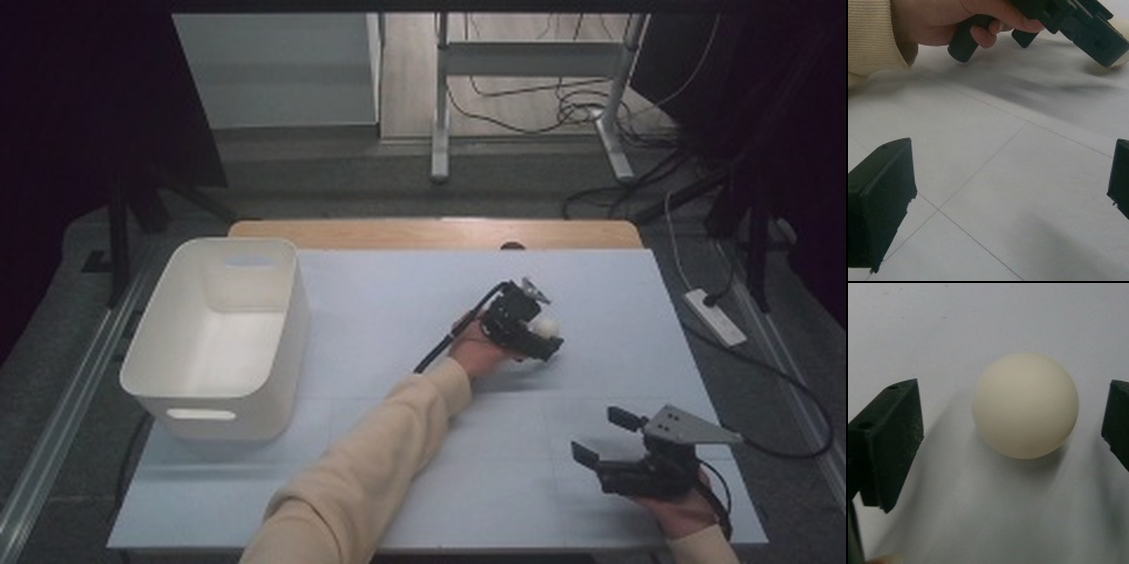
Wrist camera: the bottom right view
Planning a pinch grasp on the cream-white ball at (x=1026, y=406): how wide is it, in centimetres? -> 3.7 cm
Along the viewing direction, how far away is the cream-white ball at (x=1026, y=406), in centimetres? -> 8.3 cm
